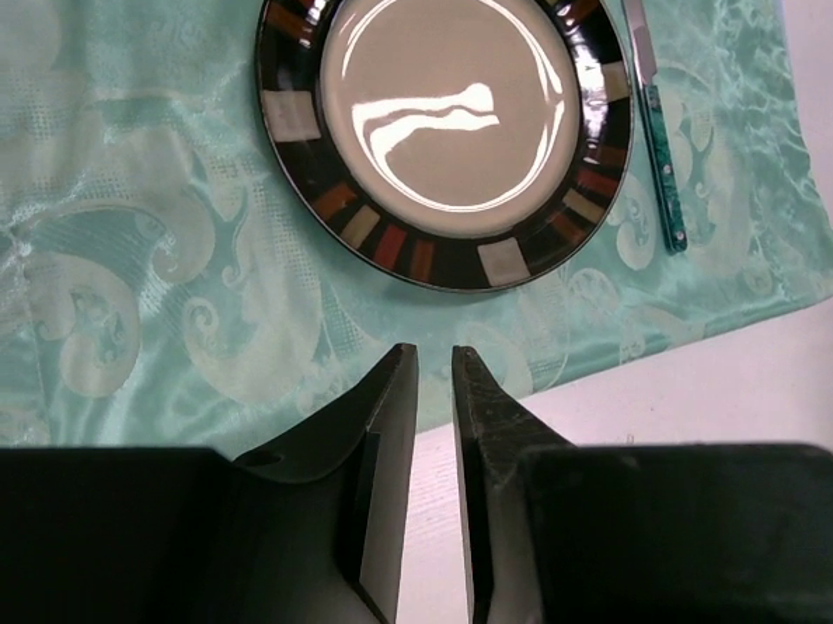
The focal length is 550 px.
### How far away from the viewer does the plate at pixel 443,94 sit?
~12.3 in.

### 4.4 in forward along the gripper axis — would that still leave it short of the cloth at pixel 183,307? (Y/N)
N.

### Forward distance along the approach axis, fingertips to the knife at pixel 634,10?
~11.8 in.

